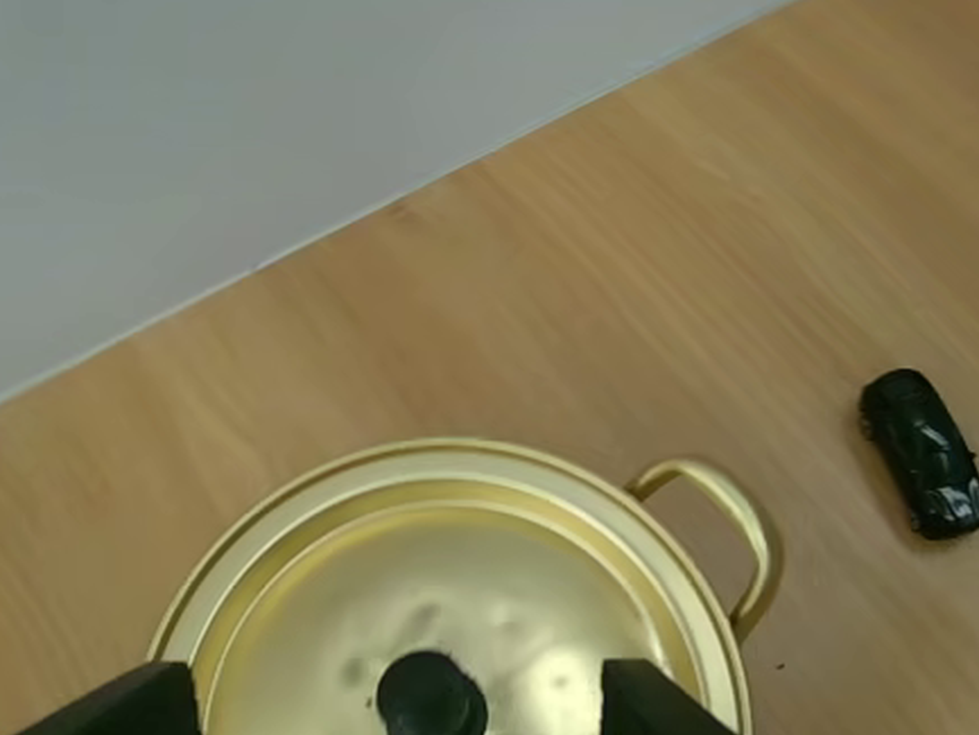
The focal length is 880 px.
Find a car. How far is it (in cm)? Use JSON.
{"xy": [907, 419], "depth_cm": 33.5}
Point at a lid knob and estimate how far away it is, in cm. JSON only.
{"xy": [428, 702], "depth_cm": 21.9}
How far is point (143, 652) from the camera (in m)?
0.330
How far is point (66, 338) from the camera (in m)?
0.377
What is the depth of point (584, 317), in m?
0.386
